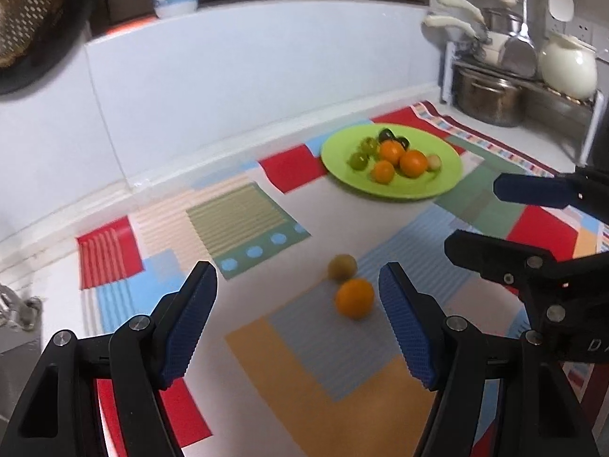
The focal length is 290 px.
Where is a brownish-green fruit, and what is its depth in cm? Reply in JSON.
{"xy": [341, 266], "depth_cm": 25.2}
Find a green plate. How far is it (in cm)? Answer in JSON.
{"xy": [447, 173], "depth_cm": 37.3}
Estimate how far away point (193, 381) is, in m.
0.184
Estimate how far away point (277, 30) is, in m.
0.361
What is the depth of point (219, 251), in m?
0.304
